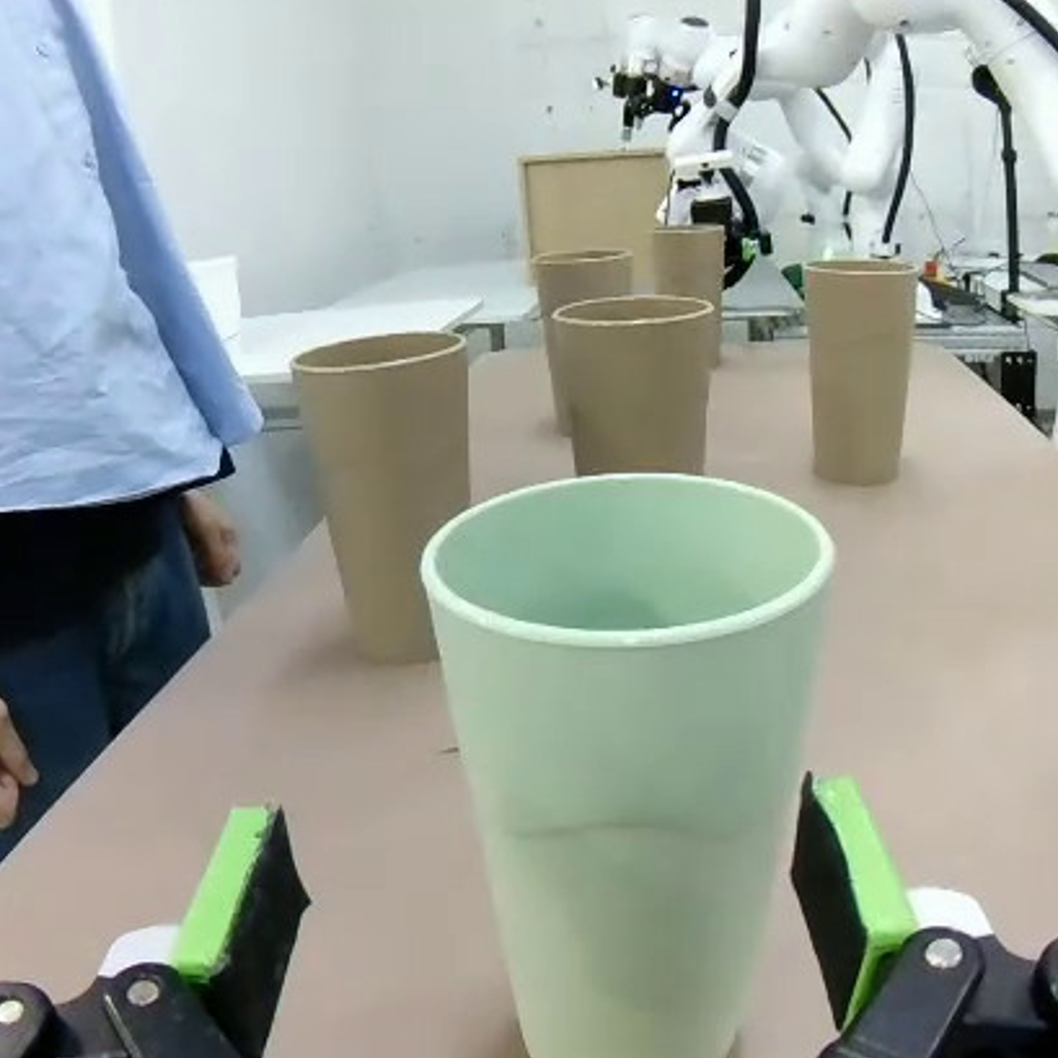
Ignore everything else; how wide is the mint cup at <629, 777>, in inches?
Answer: 3
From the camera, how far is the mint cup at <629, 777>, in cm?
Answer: 17
